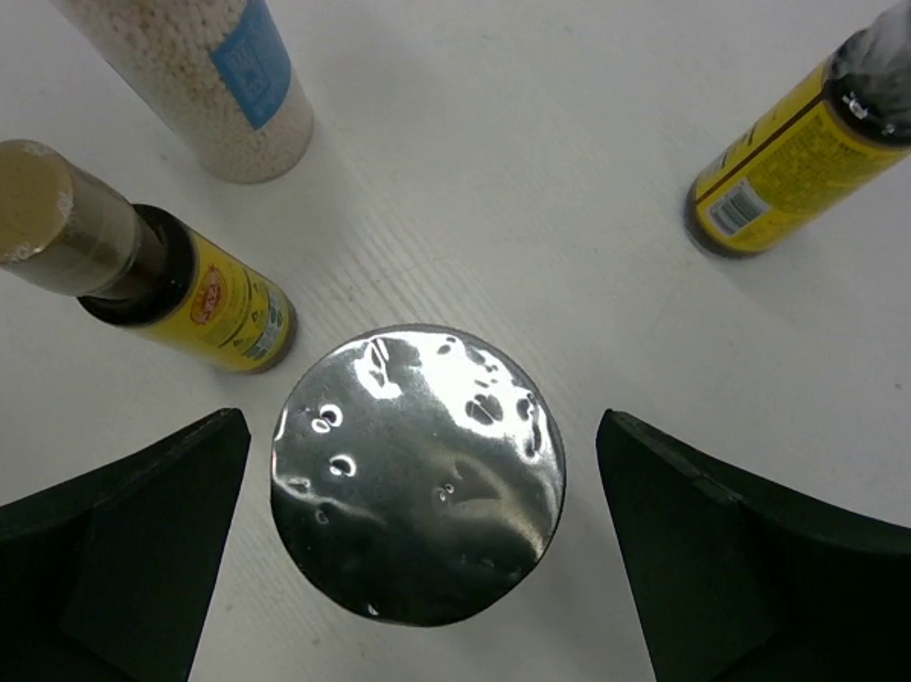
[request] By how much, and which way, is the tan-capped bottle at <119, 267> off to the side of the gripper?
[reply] left by 7.1 centimetres
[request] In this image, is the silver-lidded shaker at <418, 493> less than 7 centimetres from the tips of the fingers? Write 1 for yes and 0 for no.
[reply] 1
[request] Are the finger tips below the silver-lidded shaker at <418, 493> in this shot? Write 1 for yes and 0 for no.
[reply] 0
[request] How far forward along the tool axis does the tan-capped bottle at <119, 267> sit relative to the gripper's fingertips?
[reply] 2.3 centimetres
